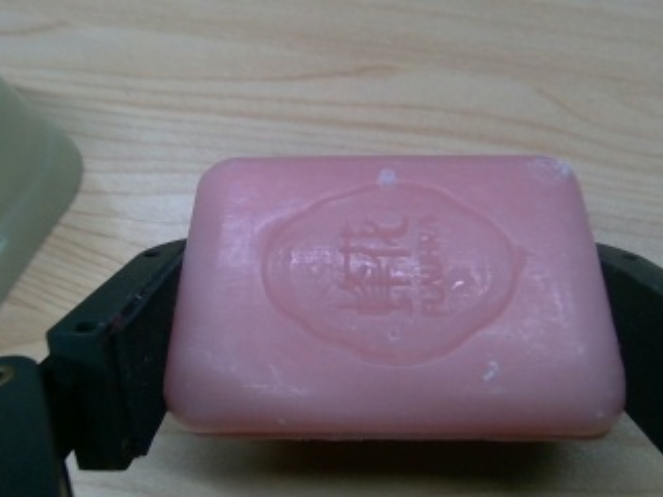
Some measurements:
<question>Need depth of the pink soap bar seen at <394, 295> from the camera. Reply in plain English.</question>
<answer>0.071 m from the camera.</answer>
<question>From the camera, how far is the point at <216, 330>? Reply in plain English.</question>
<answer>It's roughly 0.071 m from the lens.</answer>
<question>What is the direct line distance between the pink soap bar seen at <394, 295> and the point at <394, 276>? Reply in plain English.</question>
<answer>About 0.003 m.</answer>
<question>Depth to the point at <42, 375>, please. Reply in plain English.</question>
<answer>Maybe 0.064 m.</answer>
